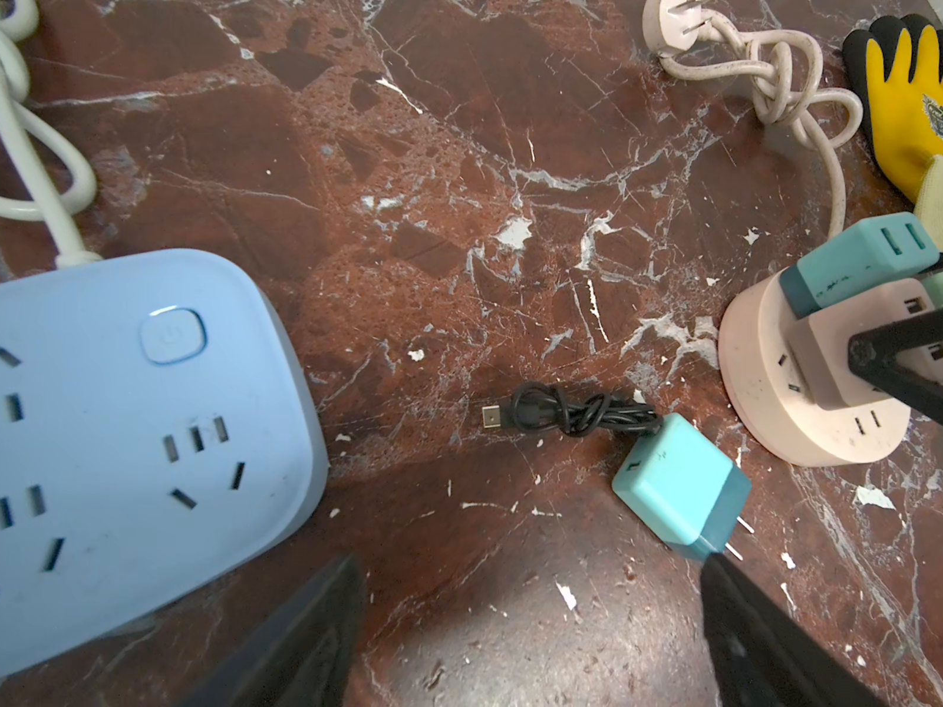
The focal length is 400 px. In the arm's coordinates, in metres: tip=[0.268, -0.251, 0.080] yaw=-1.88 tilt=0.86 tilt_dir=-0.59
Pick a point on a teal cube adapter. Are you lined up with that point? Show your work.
Teal cube adapter: pixel (885, 248)
Going straight down, the gripper lands at: (477, 547)
Gap right in the image ≈ 0.152 m
Gap up in the image ≈ 0.107 m
Image right, in the arm's axes = (cos(yaw), sin(yaw)) = (cos(-1.88), sin(-1.88)) = (-0.304, -0.953)
Image up, in the arm's axes = (-sin(yaw), cos(yaw)) = (0.953, -0.304)
Move = gap right * image right + gap up * image up = 0.152 * (-0.304, -0.953) + 0.107 * (0.953, -0.304) = (0.056, -0.177) m
New position = tip + move = (0.268, -0.251) + (0.056, -0.177) = (0.324, -0.428) m
Distance to move = sqrt(0.056^2 + (-0.177)^2) = 0.186 m
Lined up (within 0.02 m)? 0.186 >= 0.02, so no
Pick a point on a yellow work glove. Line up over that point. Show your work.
Yellow work glove: pixel (932, 143)
Going straight down, the gripper lands at: (477, 547)
Gap right in the image ≈ 0.323 m
Gap up in the image ≈ 0.249 m
Image right, in the arm's axes = (cos(yaw), sin(yaw)) = (cos(-1.88), sin(-1.88)) = (-0.304, -0.953)
Image up, in the arm's axes = (-sin(yaw), cos(yaw)) = (0.953, -0.304)
Move = gap right * image right + gap up * image up = 0.323 * (-0.304, -0.953) + 0.249 * (0.953, -0.304) = (0.139, -0.384) m
New position = tip + move = (0.268, -0.251) + (0.139, -0.384) = (0.407, -0.635) m
Distance to move = sqrt(0.139^2 + (-0.384)^2) = 0.408 m
Already lined up (within 0.02 m)? 0.408 >= 0.02, so no
